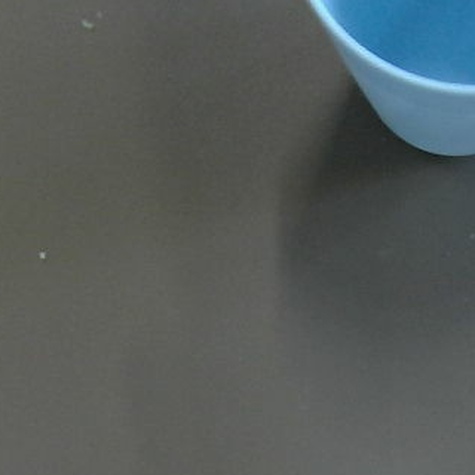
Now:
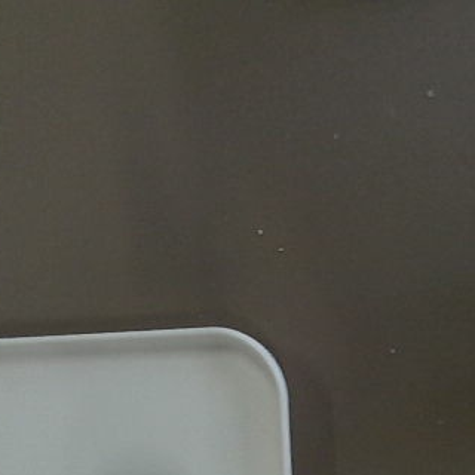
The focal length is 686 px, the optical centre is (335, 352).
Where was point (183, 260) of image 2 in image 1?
out of view
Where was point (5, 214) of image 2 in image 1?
out of view
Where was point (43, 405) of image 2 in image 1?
out of view
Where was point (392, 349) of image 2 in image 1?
out of view
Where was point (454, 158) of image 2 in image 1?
out of view
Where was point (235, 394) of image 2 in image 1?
out of view
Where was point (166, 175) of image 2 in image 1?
out of view
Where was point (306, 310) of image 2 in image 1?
out of view
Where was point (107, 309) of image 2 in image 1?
out of view
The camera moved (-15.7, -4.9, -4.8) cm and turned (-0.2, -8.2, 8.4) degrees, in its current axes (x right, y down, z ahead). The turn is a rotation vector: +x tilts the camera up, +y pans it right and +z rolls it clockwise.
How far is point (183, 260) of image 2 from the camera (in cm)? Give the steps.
Match in image 1: out of view, so can't triangulate
Depth: about 32.8 cm
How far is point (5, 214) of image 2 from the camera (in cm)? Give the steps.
Match in image 1: out of view, so can't triangulate
Depth: about 35.2 cm
